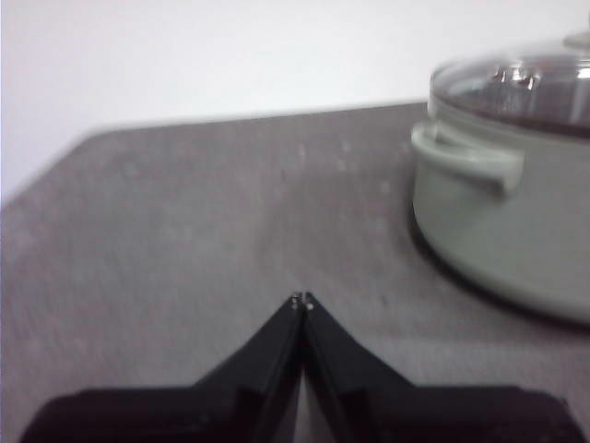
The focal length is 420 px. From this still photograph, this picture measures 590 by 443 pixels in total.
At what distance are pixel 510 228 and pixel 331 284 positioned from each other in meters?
0.137

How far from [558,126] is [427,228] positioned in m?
0.127

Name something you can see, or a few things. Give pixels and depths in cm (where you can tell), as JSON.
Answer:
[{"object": "sage-green steamer", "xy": [499, 231], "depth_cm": 25.9}, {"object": "glass lid", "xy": [516, 83]}]

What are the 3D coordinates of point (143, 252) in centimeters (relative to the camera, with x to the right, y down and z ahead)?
(-14.8, 2.8, 39.2)

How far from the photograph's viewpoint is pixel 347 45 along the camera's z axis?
733 mm

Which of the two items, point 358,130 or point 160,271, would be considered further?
point 358,130

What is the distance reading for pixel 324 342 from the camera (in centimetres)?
9.6

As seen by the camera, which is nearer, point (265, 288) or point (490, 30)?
point (265, 288)

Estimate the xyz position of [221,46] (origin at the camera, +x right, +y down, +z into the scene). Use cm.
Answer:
(-13.7, -30.0, 71.8)

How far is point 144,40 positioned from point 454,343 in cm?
67.8

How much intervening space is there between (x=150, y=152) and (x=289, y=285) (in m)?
0.398

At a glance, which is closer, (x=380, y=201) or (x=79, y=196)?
(x=380, y=201)

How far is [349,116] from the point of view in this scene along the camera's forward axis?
710mm

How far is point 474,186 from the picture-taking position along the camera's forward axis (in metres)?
0.257

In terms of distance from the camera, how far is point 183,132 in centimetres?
71.1

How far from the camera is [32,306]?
0.335 metres

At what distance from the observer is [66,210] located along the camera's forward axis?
477mm

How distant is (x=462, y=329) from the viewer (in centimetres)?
28.1
